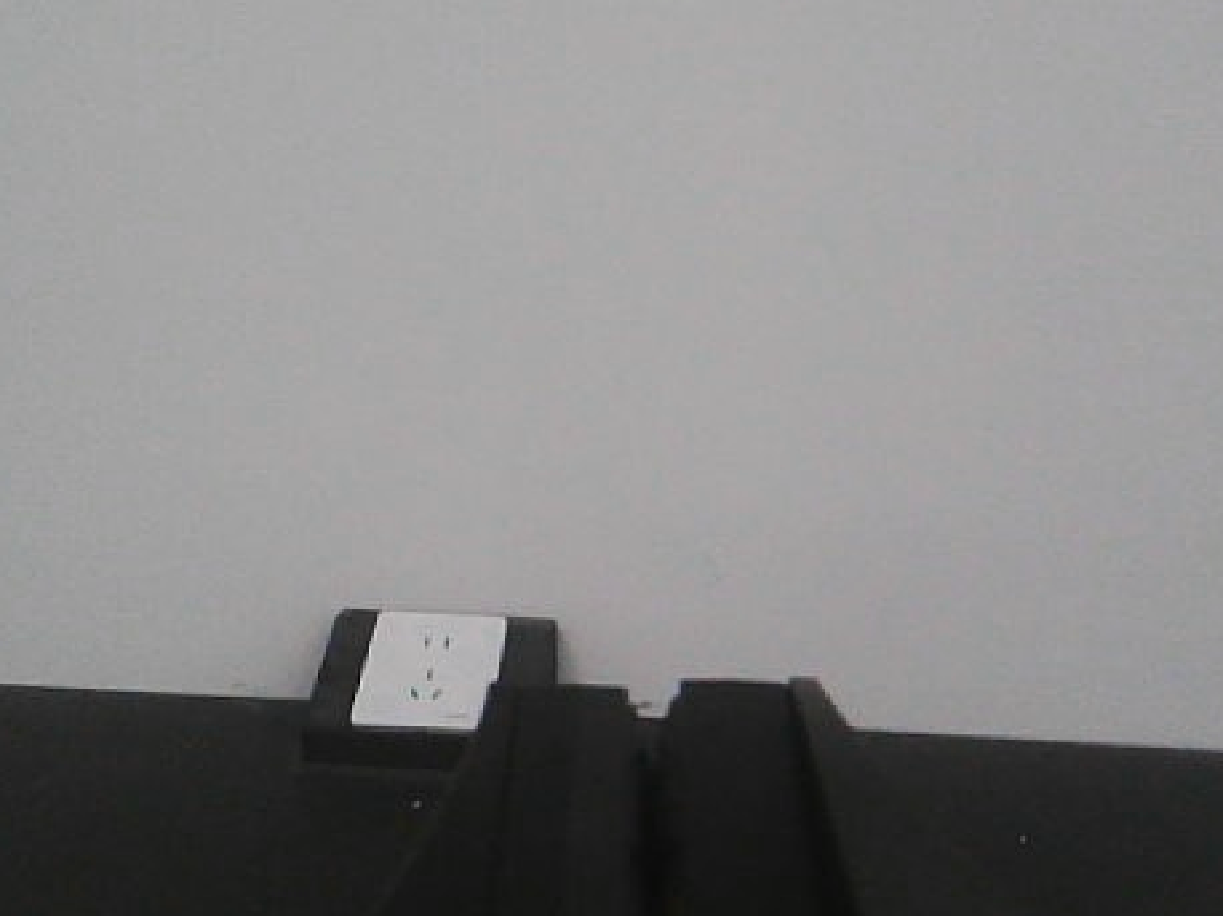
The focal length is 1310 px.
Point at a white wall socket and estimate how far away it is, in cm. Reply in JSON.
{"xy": [428, 668], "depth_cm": 82.9}
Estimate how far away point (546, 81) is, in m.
0.792
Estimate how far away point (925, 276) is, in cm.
80.3
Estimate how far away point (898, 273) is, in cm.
80.3
